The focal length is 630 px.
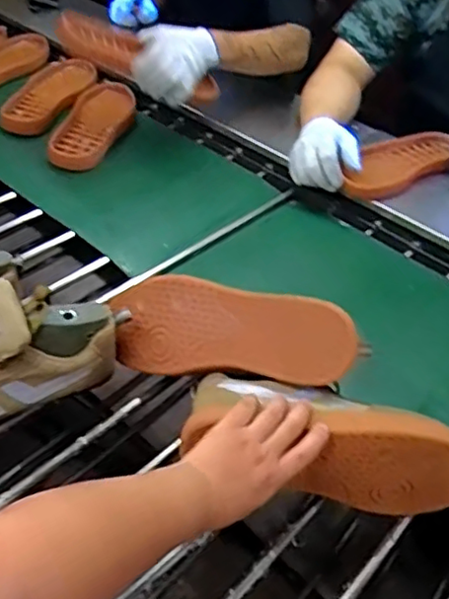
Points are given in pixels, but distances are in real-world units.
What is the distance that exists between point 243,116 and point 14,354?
82.3 cm

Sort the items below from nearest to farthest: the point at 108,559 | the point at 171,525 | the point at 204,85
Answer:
1. the point at 108,559
2. the point at 171,525
3. the point at 204,85

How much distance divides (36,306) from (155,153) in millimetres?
554

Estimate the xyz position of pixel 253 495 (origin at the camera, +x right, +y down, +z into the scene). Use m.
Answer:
(0.024, 0.173, 0.565)

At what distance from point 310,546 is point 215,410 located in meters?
0.461

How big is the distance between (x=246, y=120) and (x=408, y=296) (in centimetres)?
56.2

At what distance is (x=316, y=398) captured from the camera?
65.9cm

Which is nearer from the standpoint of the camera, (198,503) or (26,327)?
(198,503)

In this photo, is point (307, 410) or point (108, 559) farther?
point (307, 410)

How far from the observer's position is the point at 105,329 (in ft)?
2.171

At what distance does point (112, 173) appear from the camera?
3.474 feet

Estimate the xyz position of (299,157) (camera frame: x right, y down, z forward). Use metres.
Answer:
(0.119, -0.227, 1.012)

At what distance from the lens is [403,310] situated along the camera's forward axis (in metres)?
0.874

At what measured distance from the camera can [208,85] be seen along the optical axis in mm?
1070

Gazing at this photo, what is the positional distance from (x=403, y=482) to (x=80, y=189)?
68.5 cm

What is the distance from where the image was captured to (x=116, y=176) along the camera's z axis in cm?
106.1

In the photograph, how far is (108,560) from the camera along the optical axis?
0.429m

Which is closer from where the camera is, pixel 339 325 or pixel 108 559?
pixel 108 559

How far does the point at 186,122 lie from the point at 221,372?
62.4 centimetres

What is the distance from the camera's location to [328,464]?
618 mm

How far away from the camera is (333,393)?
2.221 ft

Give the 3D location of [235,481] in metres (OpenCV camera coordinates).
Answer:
(0.009, 0.157, 0.554)

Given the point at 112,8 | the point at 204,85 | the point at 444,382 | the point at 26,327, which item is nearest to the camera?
the point at 26,327
